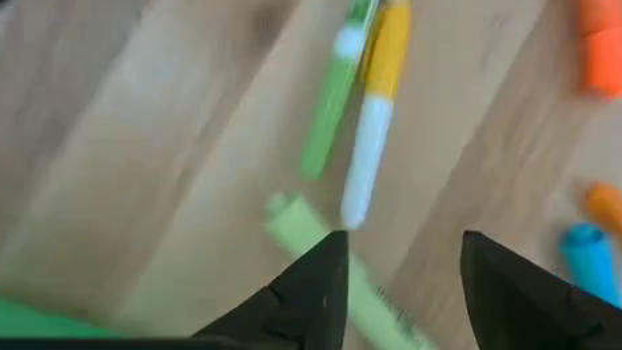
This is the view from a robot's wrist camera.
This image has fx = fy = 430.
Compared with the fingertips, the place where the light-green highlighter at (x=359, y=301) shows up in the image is lower.
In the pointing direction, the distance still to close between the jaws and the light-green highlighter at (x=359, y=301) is 43 mm.
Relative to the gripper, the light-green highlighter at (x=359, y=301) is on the left.
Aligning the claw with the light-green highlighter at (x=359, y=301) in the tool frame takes 14 mm to the left and 46 mm down.
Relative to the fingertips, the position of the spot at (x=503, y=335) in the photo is lower.
